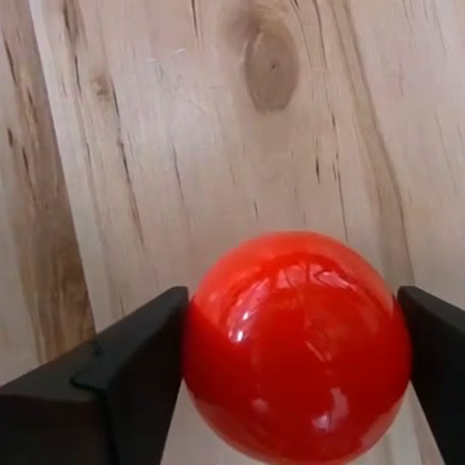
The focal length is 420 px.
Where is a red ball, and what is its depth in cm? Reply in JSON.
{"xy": [299, 354], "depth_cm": 8.1}
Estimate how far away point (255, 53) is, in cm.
12.7
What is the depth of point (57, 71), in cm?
11.7
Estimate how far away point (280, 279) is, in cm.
8.6
